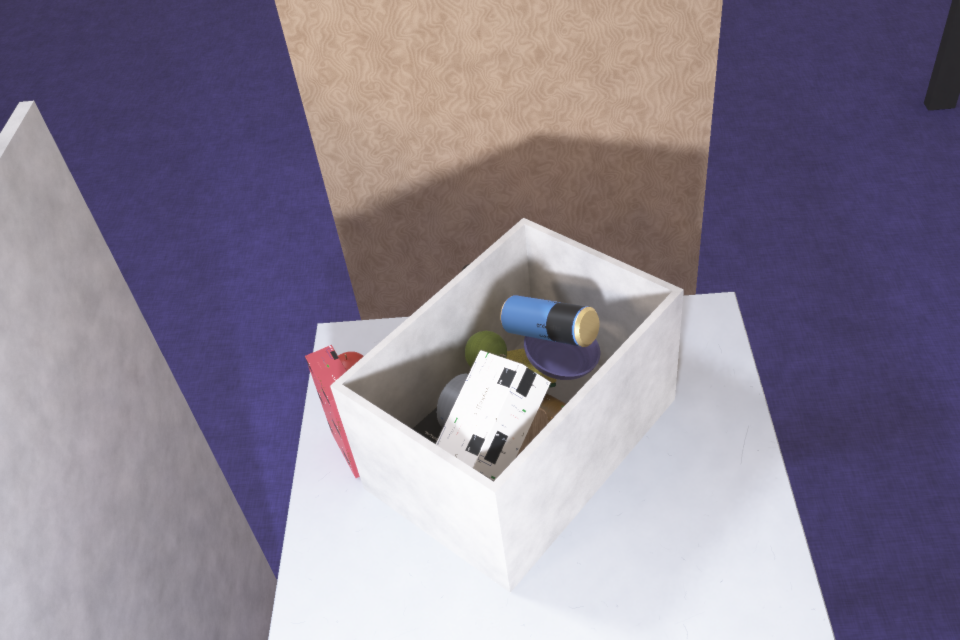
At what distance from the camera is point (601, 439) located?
118.5cm

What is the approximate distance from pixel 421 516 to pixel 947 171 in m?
2.59

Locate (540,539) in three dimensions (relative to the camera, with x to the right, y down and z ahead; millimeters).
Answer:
(75, 274, 1165)

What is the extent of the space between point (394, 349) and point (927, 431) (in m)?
1.75

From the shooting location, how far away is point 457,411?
3.651 feet

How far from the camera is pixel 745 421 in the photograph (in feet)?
4.29

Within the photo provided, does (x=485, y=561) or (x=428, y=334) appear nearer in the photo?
(x=485, y=561)

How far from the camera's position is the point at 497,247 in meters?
1.28

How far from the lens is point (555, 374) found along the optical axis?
1253 mm

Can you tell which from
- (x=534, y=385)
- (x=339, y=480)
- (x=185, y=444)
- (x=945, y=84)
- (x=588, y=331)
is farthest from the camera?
(x=945, y=84)

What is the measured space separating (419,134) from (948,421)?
5.328 feet

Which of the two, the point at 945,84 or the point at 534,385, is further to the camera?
the point at 945,84

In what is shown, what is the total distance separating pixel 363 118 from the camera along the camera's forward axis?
160.8 cm

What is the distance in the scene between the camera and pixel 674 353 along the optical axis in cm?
126.4

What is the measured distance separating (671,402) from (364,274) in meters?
0.76

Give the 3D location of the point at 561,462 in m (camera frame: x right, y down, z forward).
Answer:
(0.097, 0.170, 1.114)

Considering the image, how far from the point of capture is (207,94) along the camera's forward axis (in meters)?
3.90

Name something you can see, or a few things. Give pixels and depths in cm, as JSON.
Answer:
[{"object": "bowl", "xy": [561, 358], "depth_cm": 131.2}]
